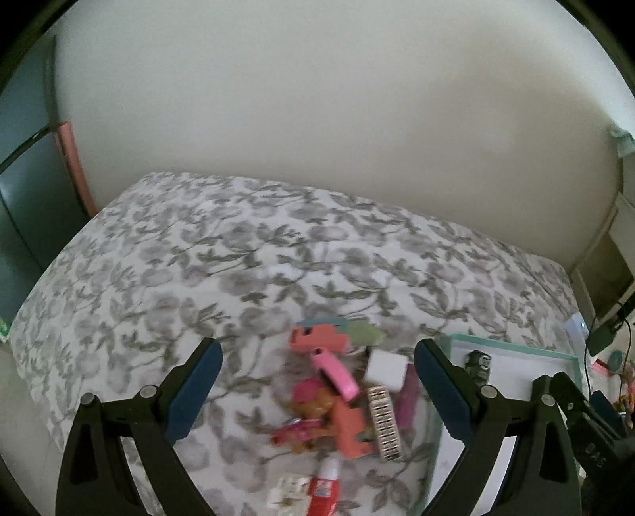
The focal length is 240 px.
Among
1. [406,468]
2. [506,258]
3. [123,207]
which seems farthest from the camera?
[123,207]

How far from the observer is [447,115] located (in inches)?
13.67

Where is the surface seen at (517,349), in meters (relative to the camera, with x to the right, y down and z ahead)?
(0.280, 0.106, 0.241)

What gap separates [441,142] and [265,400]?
0.53m

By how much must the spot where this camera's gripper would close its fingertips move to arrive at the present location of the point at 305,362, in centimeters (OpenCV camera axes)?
(-1.2, 6.8, 13.6)

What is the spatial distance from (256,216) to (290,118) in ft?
0.77

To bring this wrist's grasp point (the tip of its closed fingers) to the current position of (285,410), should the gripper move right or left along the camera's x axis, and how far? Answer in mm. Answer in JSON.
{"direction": "left", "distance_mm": 33}

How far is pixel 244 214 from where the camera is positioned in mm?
449

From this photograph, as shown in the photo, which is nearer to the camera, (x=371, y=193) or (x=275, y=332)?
(x=275, y=332)

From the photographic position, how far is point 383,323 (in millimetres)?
303

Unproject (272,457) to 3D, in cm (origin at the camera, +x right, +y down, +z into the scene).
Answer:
(-4.4, 18.6, 19.3)

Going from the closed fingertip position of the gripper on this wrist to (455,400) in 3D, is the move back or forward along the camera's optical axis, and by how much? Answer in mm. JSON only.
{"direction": "back", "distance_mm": 64}

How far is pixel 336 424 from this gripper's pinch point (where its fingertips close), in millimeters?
136

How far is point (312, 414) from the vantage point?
206 millimetres

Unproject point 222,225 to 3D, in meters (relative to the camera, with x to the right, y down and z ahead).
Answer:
(-0.176, -0.090, 0.429)

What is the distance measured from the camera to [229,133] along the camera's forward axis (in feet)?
1.66

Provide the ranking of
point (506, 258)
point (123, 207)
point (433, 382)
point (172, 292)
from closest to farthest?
1. point (433, 382)
2. point (172, 292)
3. point (506, 258)
4. point (123, 207)

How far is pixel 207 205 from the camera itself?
0.48 m

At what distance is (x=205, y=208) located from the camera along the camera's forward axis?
469 mm

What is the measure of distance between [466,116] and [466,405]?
0.50 m

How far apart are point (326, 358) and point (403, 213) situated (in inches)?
14.05

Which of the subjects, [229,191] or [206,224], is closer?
[206,224]

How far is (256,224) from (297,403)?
320 mm

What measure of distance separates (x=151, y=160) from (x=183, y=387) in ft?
2.83

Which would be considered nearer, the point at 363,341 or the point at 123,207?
the point at 363,341

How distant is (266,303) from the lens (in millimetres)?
319

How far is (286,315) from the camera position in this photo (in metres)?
0.31
